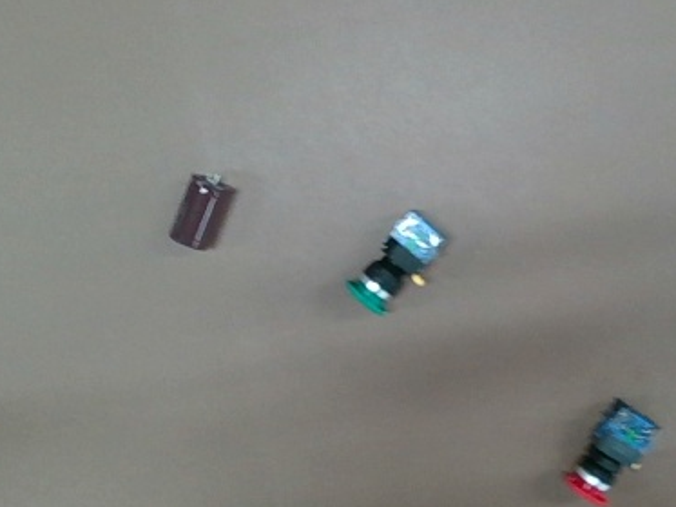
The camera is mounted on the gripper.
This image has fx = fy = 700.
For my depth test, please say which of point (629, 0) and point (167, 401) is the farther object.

point (167, 401)

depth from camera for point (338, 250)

21.4 inches

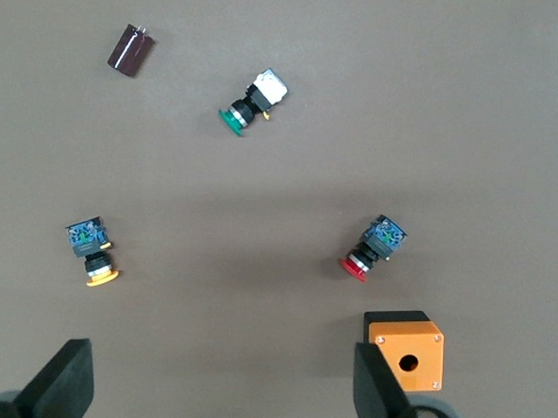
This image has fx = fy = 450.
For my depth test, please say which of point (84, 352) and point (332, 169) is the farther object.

point (332, 169)

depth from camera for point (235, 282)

22.1 inches

